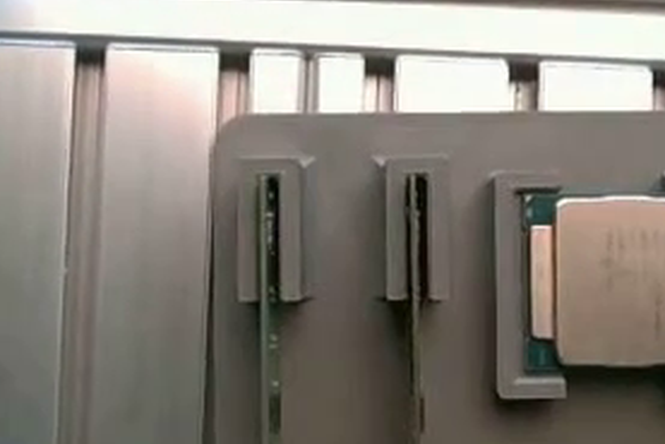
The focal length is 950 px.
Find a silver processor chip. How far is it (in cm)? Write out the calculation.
Pixel: (625, 250)
Edge pixels: (628, 198), (628, 366)
Size in the image = 366 - 198 = 168 px
Real size ≈ 4.2 cm
Depth = focal length · real size / size in the image = 950 · 4.2 / 168 = 23.8 cm
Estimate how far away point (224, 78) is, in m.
0.264
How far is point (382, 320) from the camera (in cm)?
25.2
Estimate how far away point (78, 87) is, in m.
0.264
